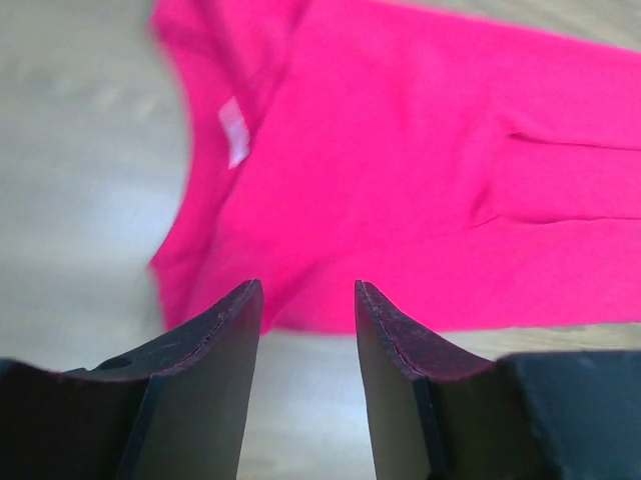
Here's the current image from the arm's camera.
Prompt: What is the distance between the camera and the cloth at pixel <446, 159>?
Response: 11.8 inches.

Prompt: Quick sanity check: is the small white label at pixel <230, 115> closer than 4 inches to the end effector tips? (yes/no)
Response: No.

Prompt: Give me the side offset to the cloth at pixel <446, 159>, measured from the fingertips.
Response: Right 4.0 inches.

